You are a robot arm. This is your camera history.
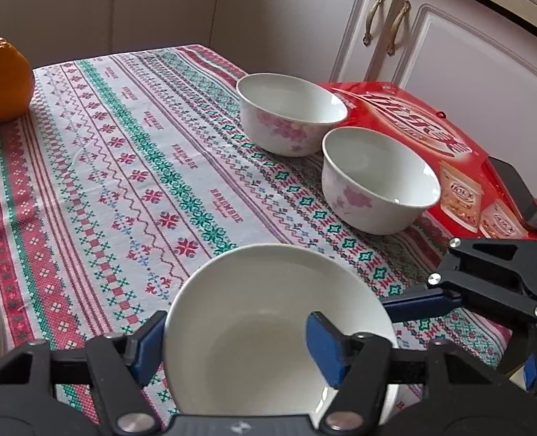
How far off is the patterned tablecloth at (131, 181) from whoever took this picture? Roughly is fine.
27 centimetres

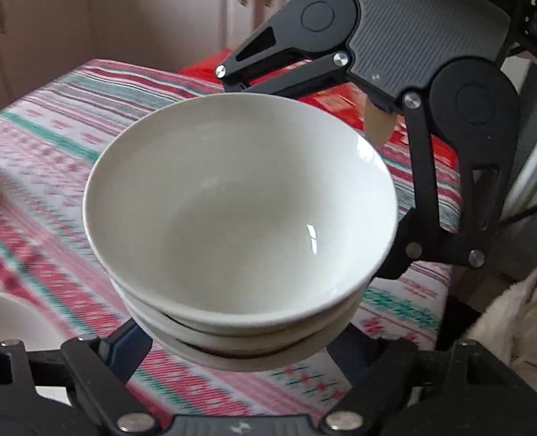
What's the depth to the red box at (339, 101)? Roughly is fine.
48 centimetres

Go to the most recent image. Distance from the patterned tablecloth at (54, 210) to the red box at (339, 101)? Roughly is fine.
39 centimetres

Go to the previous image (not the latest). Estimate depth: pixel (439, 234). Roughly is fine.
32 centimetres

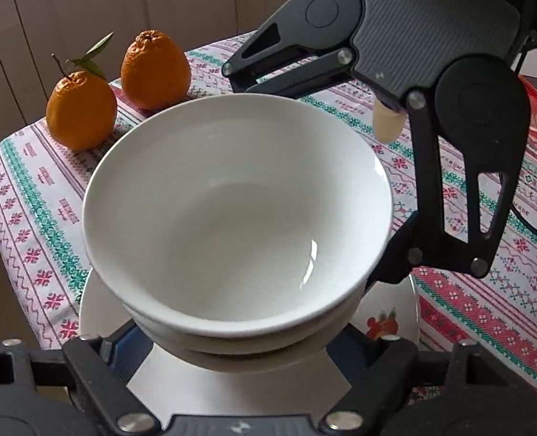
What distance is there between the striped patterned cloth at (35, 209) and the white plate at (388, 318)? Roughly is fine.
30 centimetres

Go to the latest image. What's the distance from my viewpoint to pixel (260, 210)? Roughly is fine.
16 centimetres

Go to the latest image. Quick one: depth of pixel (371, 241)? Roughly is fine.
12 centimetres

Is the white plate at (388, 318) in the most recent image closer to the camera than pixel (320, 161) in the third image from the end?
yes

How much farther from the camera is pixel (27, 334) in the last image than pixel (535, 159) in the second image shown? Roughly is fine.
26 centimetres

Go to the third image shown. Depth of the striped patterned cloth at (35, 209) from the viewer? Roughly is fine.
27 centimetres

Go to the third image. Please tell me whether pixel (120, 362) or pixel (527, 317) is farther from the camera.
pixel (527, 317)

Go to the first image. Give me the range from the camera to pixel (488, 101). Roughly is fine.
61 centimetres

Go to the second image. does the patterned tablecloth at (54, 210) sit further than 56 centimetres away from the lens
no

